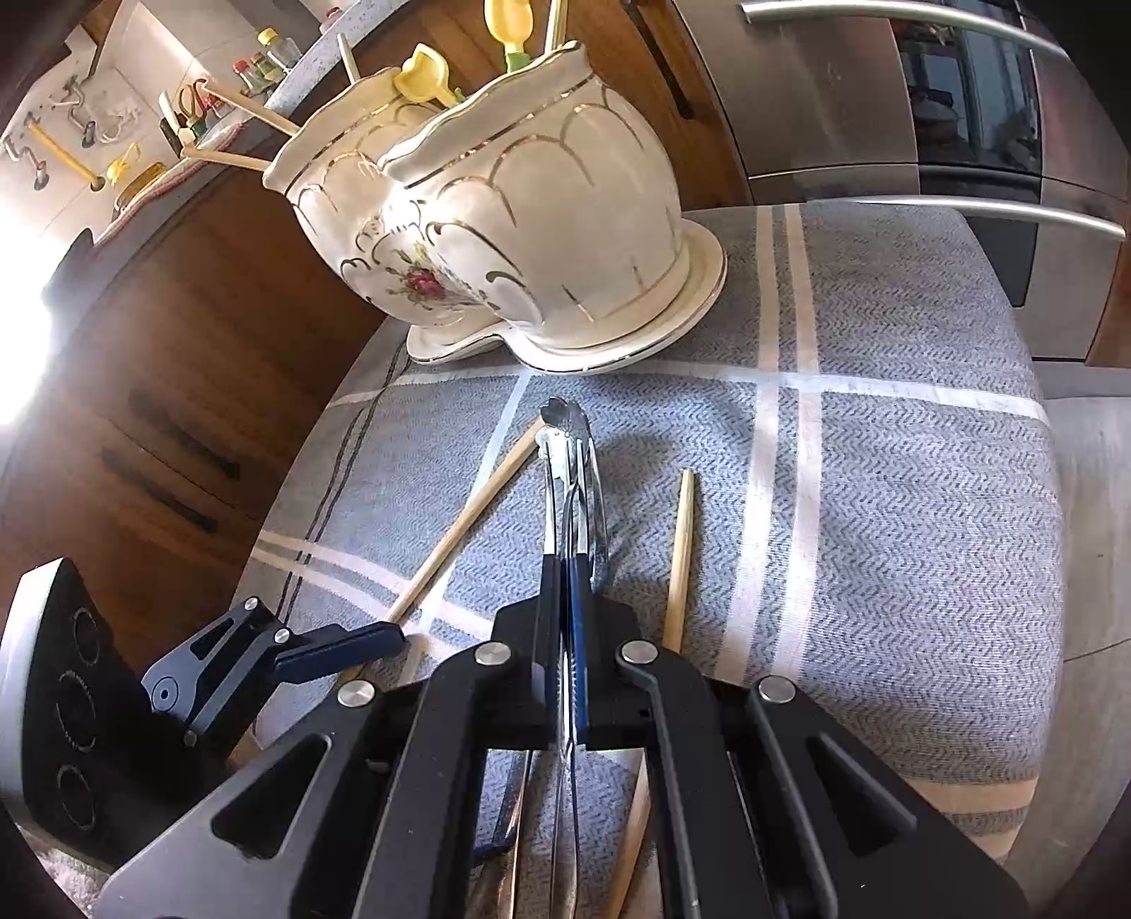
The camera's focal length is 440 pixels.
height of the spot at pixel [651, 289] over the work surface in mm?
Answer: It's 32 millimeters up.
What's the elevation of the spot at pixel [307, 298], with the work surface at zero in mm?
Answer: Its height is 45 millimeters.
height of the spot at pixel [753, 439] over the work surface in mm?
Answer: It's 0 millimeters up.
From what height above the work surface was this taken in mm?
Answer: It's 118 millimeters up.
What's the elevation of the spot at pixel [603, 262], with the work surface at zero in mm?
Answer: Its height is 53 millimeters.
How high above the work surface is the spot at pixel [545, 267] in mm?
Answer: It's 62 millimeters up.
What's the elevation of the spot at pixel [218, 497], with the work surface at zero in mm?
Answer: Its height is 18 millimeters.
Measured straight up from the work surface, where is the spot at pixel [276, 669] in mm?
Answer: Its height is 40 millimeters.
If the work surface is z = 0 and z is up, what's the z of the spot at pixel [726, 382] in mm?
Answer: It's 0 millimeters up.
